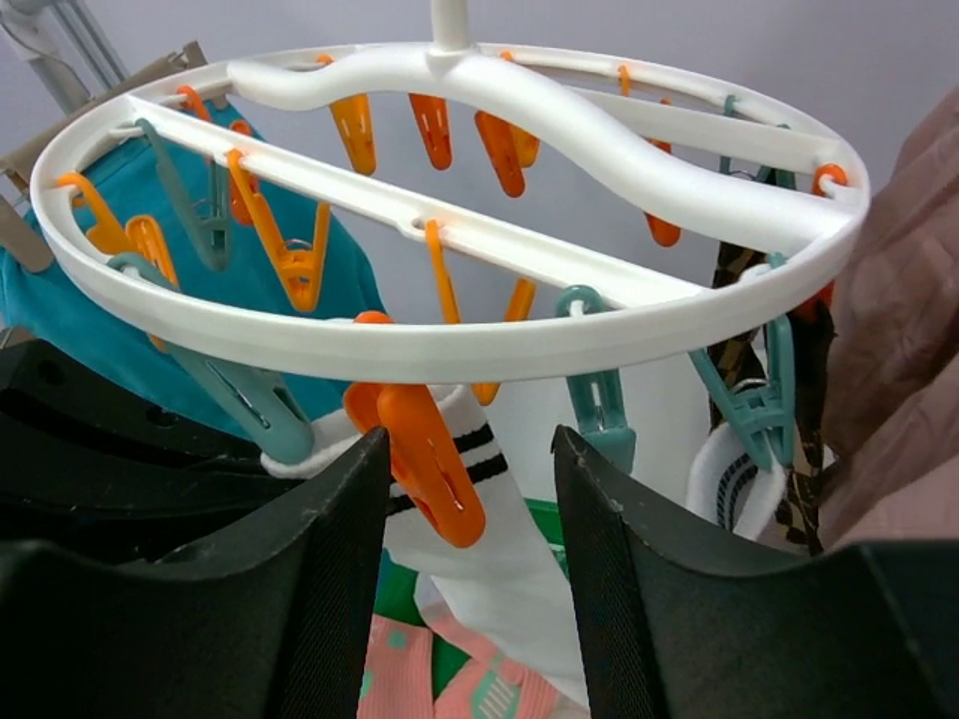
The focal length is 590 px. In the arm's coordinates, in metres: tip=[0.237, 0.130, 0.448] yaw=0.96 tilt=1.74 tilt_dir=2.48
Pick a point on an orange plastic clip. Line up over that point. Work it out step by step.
Orange plastic clip: at (351, 113)
Going straight down, the gripper lands at: (469, 442)
Offset right in the image ≈ -0.078 m
Offset up in the image ≈ 0.296 m
Image right, in the arm's axes = (cos(yaw), sin(yaw)) = (cos(0.96), sin(0.96)) = (0.574, 0.819)
Image up, in the arm's axes = (-sin(yaw), cos(yaw)) = (-0.819, 0.574)
Move = offset right × image right + offset up × image up = -0.078 × (0.574, 0.819) + 0.296 × (-0.819, 0.574) = (-0.287, 0.106) m
New position = tip + move = (0.237, 0.130) + (-0.287, 0.106) = (-0.050, 0.236) m
Length of the move = √((-0.287)² + 0.106²) = 0.306 m
Lined up already (within 0.02 m)? 0.306 ≥ 0.02, so no
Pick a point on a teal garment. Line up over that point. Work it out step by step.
Teal garment: at (45, 303)
Going straight down, the gripper lands at: (469, 442)
Offset right in the image ≈ -0.275 m
Offset up in the image ≈ 0.194 m
Image right, in the arm's axes = (cos(yaw), sin(yaw)) = (cos(0.96), sin(0.96)) = (0.574, 0.819)
Image up, in the arm's axes = (-sin(yaw), cos(yaw)) = (-0.819, 0.574)
Move = offset right × image right + offset up × image up = -0.275 × (0.574, 0.819) + 0.194 × (-0.819, 0.574) = (-0.317, -0.114) m
New position = tip + move = (0.237, 0.130) + (-0.317, -0.114) = (-0.080, 0.016) m
Length of the move = √((-0.317)² + (-0.114)²) = 0.337 m
Lined up already (within 0.02 m)? 0.337 ≥ 0.02, so no
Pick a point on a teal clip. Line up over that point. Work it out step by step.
Teal clip: at (255, 396)
Going straight down, the gripper lands at: (469, 442)
Offset right in the image ≈ -0.062 m
Offset up in the image ≈ 0.024 m
Image right, in the arm's axes = (cos(yaw), sin(yaw)) = (cos(0.96), sin(0.96)) = (0.574, 0.819)
Image up, in the arm's axes = (-sin(yaw), cos(yaw)) = (-0.819, 0.574)
Move = offset right × image right + offset up × image up = -0.062 × (0.574, 0.819) + 0.024 × (-0.819, 0.574) = (-0.055, -0.037) m
New position = tip + move = (0.237, 0.130) + (-0.055, -0.037) = (0.182, 0.093) m
Length of the move = √((-0.055)² + (-0.037)²) = 0.066 m
Lined up already (within 0.02 m)? 0.066 ≥ 0.02, so no
